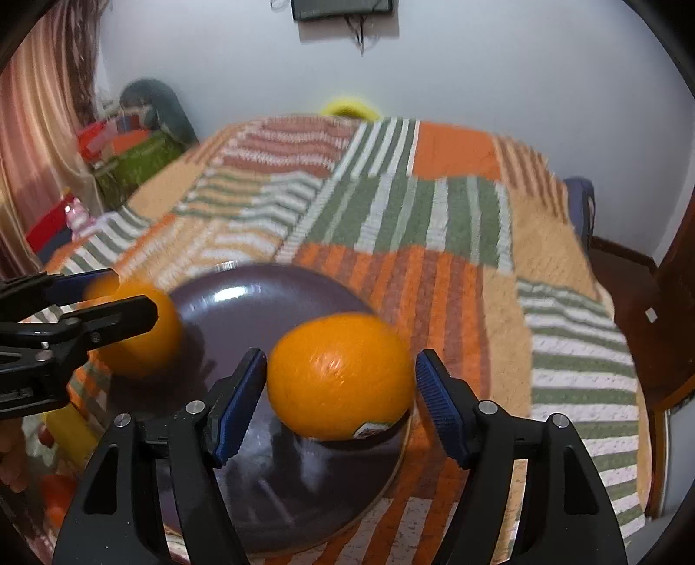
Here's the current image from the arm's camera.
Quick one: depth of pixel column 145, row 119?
Approximately 937 millimetres
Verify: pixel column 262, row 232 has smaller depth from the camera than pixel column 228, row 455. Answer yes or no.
No
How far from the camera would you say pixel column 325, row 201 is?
Approximately 293 millimetres
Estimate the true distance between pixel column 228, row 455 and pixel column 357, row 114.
Approximately 1204 millimetres
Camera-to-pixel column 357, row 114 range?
Approximately 969 millimetres
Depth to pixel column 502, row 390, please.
Approximately 132 millimetres
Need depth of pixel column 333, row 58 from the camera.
Approximately 813 millimetres
